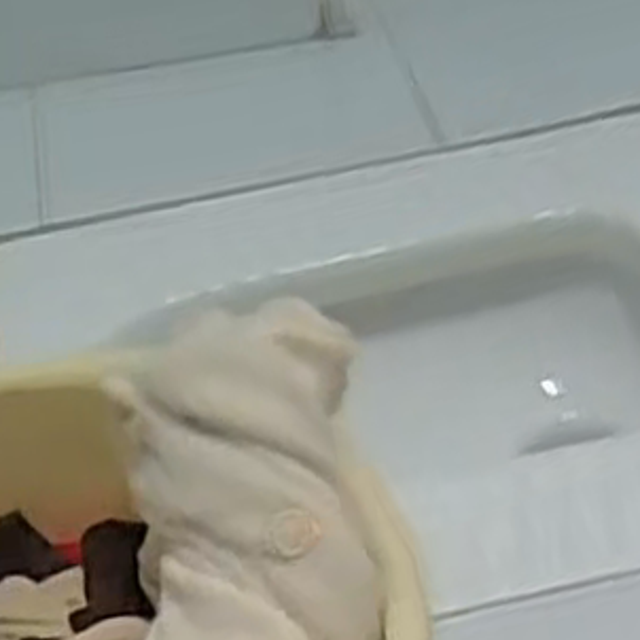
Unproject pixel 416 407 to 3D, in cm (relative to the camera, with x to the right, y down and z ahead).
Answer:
(6.5, 5.9, 97.5)

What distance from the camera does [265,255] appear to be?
1.125 m

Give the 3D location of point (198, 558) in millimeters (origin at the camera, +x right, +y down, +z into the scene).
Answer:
(-46, 90, 557)

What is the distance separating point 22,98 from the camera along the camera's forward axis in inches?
48.96

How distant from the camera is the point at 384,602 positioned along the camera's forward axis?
0.549 meters

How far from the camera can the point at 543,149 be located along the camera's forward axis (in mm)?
1085

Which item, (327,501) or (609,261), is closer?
(327,501)

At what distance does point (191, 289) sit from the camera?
1.121 m

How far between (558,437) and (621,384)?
2.41 inches

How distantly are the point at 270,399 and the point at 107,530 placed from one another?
0.474 feet

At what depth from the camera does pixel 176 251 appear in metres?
1.105

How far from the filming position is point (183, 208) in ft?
3.606

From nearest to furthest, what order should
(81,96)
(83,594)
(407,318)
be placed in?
(83,594) < (407,318) < (81,96)

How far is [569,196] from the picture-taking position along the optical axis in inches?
42.19

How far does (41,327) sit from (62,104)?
252 mm

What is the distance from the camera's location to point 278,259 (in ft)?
3.667

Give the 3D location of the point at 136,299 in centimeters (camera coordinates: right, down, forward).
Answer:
(-14.1, -1.6, 112.2)

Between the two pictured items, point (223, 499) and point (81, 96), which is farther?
point (81, 96)

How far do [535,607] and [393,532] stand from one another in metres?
0.212

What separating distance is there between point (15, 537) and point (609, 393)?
48.6 centimetres

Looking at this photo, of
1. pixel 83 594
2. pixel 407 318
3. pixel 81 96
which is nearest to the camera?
pixel 83 594

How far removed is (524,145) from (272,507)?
0.605m
